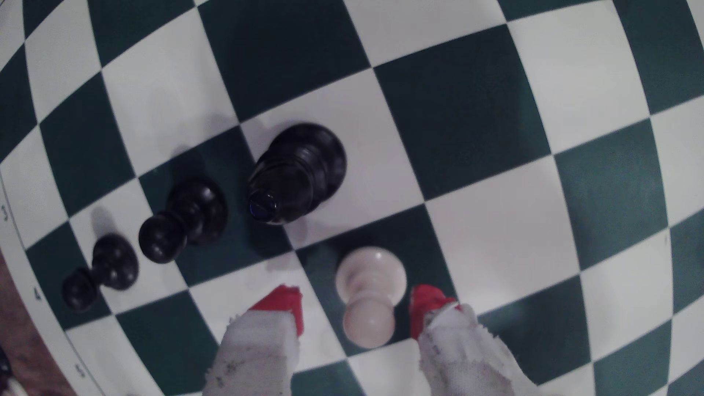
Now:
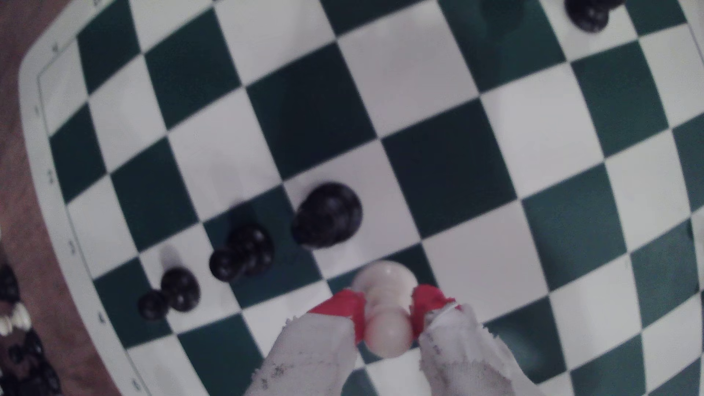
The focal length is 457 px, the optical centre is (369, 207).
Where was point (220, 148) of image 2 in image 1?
[161, 81]
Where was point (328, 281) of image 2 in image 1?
[298, 252]
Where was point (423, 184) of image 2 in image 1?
[430, 127]
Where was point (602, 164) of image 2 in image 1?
[647, 121]
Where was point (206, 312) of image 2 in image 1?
[146, 289]
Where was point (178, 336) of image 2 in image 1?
[117, 317]
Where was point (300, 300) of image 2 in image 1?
[263, 275]
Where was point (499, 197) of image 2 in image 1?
[527, 151]
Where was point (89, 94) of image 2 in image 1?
[27, 33]
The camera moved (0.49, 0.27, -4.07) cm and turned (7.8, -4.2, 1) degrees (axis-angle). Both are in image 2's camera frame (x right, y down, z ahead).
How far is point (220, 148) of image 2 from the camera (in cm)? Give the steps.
Same point in image 1: (161, 81)
Lens distortion: too large to triangulate
Depth ≈ 15.6 cm
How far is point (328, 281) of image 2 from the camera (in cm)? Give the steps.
Same point in image 1: (298, 252)
Lens distortion: small
Without the rotation = (298, 252) rotated by (-7.8, 4.2, -1) degrees = (332, 316)
Shift in y = 316 − 281 = 35 px
Pixels from centre = 316 − 207 = 109 px
Depth = (focal length × move down − pixels from centre × move ahead) / shift = (457 × 0.27 − 109 × (-4.07)) / 35 = (123.39 − (-443.63)) / 35 = 567.02 / 35 = 16.2 cm
